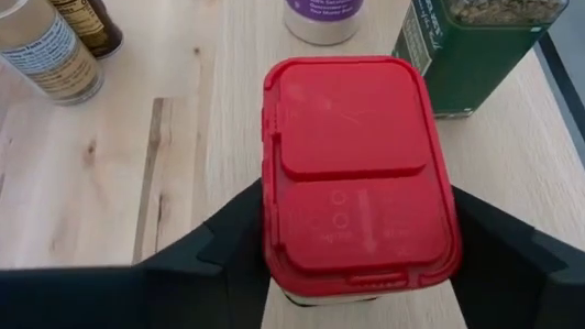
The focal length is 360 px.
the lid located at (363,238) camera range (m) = 0.081
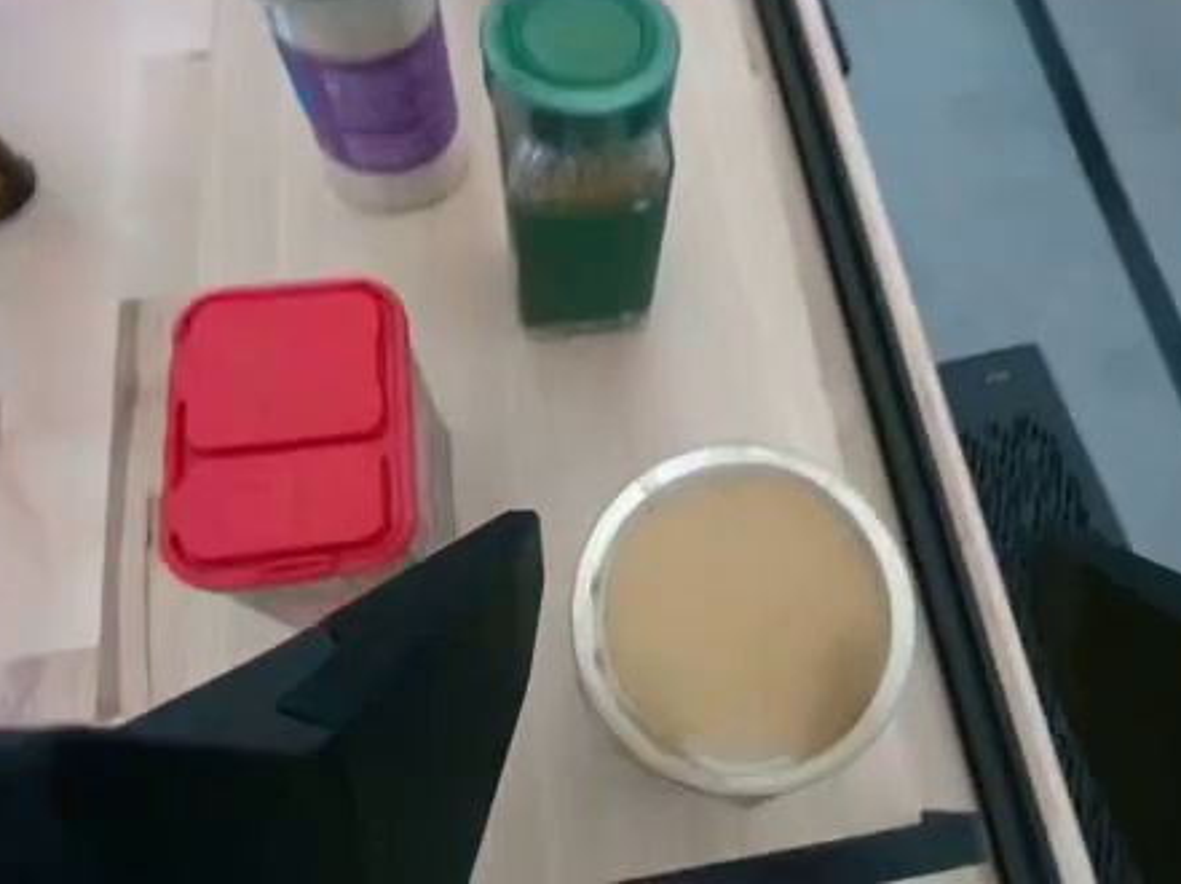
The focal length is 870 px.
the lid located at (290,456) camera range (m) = 0.173
